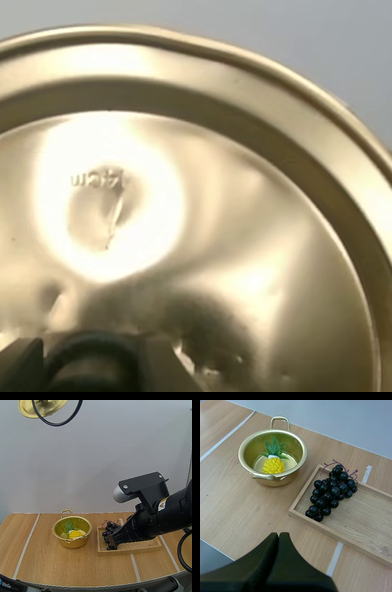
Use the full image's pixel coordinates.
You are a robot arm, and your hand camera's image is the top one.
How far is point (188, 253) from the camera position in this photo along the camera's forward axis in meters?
0.133

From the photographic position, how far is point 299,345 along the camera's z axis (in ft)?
0.440

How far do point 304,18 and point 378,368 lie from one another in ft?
1.064

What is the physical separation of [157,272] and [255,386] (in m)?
0.038

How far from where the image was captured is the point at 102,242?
0.131 m

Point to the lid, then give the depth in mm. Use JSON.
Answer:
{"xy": [111, 216], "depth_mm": 131}

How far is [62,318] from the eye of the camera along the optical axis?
131 mm

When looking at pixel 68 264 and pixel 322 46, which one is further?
pixel 322 46

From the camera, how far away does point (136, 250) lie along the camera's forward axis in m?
0.132

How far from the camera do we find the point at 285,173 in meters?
0.134

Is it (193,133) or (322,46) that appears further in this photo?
(322,46)

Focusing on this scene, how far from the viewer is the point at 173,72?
0.416 feet

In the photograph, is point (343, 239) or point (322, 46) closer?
point (343, 239)

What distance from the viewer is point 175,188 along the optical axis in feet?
0.434

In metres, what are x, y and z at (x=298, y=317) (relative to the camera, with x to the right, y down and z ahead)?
(0.025, 0.031, 0.134)

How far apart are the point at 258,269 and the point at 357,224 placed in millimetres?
26

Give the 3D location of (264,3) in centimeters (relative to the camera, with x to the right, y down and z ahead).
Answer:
(4.9, -14.0, 39.7)

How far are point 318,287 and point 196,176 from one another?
41 millimetres
